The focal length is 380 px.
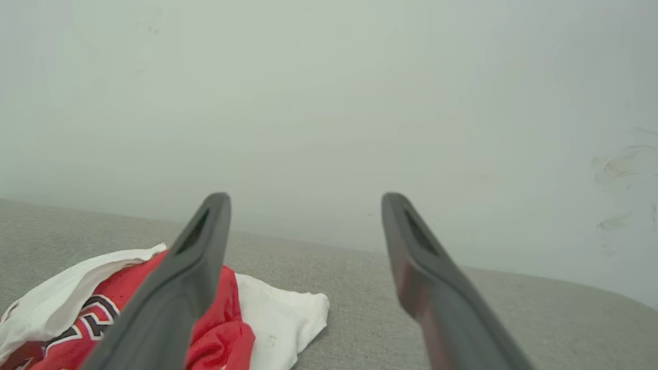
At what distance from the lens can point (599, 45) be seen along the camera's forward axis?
1.761 ft

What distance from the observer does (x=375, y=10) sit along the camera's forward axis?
0.547 meters

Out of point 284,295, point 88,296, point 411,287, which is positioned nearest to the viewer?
point 411,287

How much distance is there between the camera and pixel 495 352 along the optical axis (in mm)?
65

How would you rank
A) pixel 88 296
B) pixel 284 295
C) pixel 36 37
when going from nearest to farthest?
pixel 88 296, pixel 284 295, pixel 36 37

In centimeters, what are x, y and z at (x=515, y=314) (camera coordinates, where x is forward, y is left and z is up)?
(39.1, -18.8, -13.0)

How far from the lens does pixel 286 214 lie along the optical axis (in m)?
0.662

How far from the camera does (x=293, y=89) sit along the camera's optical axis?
593mm

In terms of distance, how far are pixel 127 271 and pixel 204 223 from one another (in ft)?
0.748

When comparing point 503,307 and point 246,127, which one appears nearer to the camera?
point 503,307

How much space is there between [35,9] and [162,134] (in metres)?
0.303

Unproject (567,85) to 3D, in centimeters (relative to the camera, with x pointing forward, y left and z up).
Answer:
(55.7, -34.1, 14.2)

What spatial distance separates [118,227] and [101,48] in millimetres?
335

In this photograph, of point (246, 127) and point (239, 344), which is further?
point (246, 127)

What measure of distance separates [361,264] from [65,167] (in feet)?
1.998

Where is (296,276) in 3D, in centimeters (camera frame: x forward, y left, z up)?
(40.4, 3.6, -9.8)

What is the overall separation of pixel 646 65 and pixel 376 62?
374mm

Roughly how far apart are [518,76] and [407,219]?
1.809ft

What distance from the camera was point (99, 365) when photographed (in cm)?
5.9

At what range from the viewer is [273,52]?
22.79 inches

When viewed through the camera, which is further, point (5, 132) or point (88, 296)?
point (5, 132)

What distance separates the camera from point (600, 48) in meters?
0.538

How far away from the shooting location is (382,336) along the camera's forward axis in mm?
332
